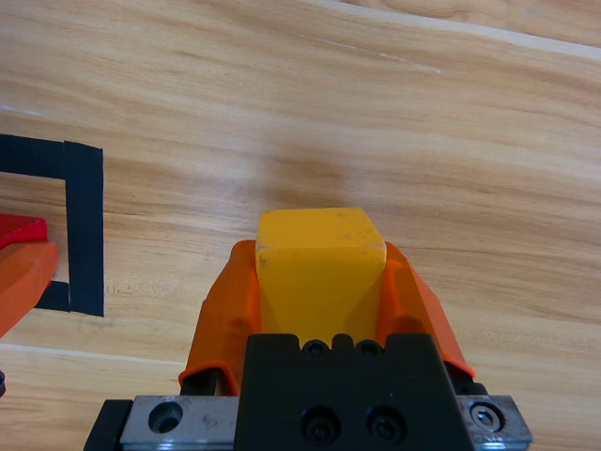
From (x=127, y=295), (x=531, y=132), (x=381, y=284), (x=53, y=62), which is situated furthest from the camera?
(x=127, y=295)

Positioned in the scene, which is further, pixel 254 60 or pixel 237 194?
pixel 237 194

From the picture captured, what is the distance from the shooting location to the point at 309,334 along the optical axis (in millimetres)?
129

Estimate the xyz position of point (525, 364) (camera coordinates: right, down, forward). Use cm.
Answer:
(15.6, 9.0, 25.2)

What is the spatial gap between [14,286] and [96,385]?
11.4 cm

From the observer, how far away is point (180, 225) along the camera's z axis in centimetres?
20.8

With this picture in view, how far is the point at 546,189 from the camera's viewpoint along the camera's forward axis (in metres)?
0.211

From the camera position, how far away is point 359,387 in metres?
0.070

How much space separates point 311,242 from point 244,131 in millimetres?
98

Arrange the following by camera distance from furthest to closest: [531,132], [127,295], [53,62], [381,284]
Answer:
1. [127,295]
2. [531,132]
3. [53,62]
4. [381,284]

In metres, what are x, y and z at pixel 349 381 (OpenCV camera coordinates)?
(0.010, 0.029, 0.072)

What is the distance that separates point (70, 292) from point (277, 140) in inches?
6.04

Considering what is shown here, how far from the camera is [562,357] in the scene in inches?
9.91

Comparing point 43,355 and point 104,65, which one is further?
point 43,355

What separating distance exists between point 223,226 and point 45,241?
97mm

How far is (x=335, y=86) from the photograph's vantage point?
0.188 meters

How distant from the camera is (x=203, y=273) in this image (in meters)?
0.219

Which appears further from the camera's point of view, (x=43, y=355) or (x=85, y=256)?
(x=43, y=355)

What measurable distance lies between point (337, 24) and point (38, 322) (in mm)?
243

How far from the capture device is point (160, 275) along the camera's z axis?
218mm

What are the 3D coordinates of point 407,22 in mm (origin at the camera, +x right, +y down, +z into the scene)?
(53, -104, 179)

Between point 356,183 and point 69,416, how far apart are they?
9.69 inches

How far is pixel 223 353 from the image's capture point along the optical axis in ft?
0.296
